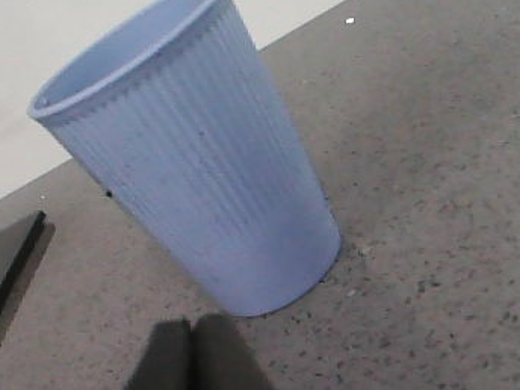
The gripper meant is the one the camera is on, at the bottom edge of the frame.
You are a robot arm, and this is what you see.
- How far must the end effector move forward until its tips are level with the light blue cup?
- 11.9 centimeters
- L/R offset to the light blue cup from the tips?
- 0.3 centimeters to the left
